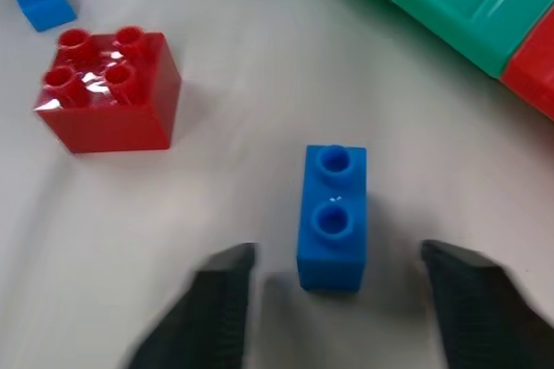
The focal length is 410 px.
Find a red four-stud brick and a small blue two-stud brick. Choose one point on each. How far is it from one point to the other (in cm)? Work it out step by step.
Red four-stud brick: at (108, 89), depth ≈ 11.6 cm
Small blue two-stud brick: at (333, 217), depth ≈ 9.6 cm
Gap across the image ≈ 7.3 cm
Depth gap = 11.6 - 9.6 = 2.0 cm
Total distance = √(gap across the image² + depth gap²) = √(7.3² + 2.0²) = 7.6 cm
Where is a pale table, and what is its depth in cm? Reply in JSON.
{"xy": [254, 118], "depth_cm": 13.9}
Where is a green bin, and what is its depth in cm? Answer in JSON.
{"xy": [482, 7], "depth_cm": 12.0}
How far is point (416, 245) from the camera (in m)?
0.113
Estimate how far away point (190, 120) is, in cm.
14.0
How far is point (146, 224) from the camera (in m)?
0.121
